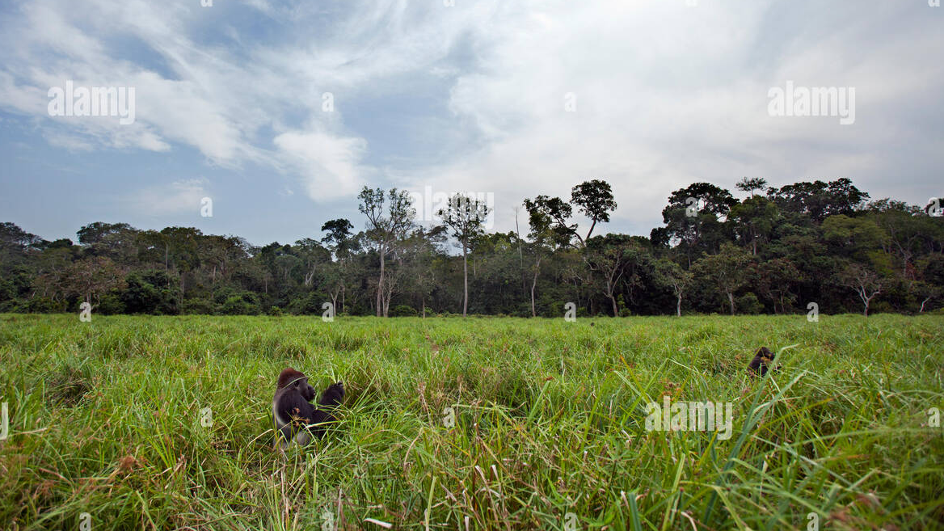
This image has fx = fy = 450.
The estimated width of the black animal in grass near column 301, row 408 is 2.1 feet.
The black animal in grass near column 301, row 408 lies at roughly 15.1 feet from the camera.
